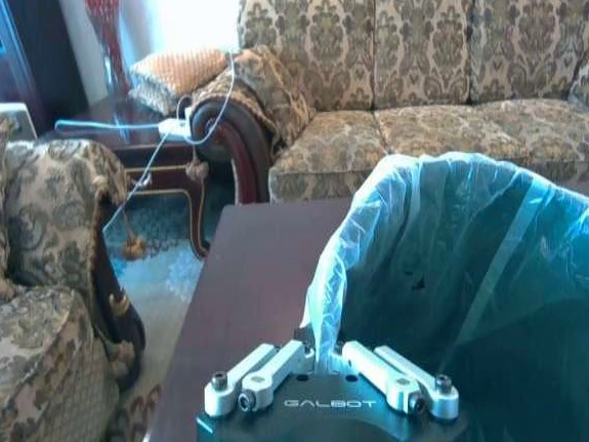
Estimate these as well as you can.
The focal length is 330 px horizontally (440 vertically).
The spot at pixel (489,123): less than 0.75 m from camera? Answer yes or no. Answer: no
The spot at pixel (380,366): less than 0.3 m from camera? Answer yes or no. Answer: yes
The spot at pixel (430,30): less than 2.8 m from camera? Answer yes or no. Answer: yes
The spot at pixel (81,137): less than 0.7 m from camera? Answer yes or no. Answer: no
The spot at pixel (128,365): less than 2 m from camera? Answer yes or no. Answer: yes
